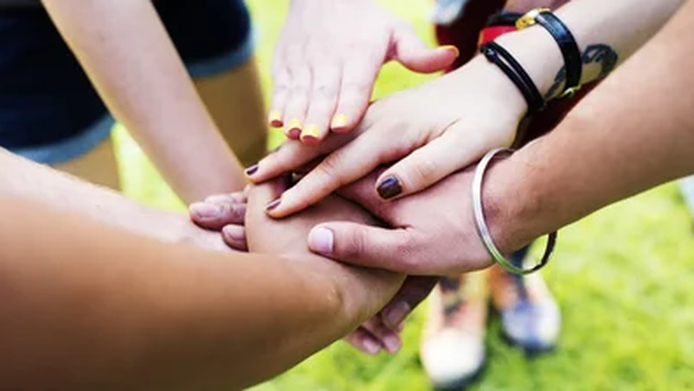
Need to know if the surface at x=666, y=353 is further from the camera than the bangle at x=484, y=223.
yes
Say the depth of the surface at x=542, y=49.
24.0 inches
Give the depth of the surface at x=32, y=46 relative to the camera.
28.2 inches
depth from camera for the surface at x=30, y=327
13.7 inches
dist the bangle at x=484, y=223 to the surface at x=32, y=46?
16.0 inches
